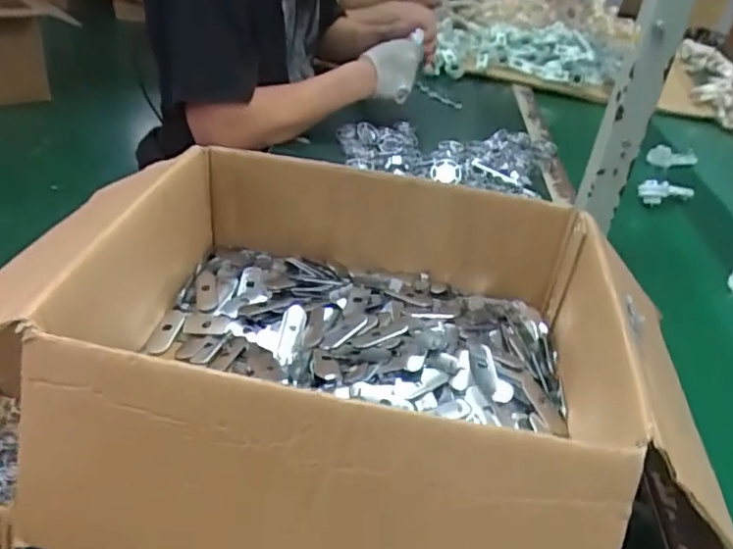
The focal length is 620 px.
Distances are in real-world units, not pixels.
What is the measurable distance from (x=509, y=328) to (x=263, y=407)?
282 millimetres

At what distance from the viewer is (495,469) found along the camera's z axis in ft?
1.02

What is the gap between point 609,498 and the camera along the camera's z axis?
30.8 cm

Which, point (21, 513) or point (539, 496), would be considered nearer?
point (539, 496)

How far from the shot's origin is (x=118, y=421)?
33.7cm

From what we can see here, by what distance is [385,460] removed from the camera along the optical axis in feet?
1.04

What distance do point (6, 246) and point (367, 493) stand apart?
416 mm

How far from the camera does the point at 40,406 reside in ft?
1.13

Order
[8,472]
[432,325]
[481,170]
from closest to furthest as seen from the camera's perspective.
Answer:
1. [432,325]
2. [481,170]
3. [8,472]

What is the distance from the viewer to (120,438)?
341 mm

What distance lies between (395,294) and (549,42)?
952mm

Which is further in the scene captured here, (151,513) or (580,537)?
(151,513)

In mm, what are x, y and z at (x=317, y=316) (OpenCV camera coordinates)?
(-42, 36, 531)

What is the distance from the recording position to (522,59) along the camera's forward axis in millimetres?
1281

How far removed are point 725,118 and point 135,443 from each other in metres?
1.21

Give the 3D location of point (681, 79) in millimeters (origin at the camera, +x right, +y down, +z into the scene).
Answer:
(768, -475, 1499)

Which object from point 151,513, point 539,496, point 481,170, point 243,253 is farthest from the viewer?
point 481,170

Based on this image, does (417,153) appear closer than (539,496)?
No

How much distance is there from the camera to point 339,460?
0.32 metres

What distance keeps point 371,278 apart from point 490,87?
0.84m

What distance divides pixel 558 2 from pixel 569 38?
410 millimetres

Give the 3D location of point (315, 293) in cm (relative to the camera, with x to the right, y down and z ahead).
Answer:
(-4.6, 1.7, 55.2)

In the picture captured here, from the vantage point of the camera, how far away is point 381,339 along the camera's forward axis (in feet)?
1.63
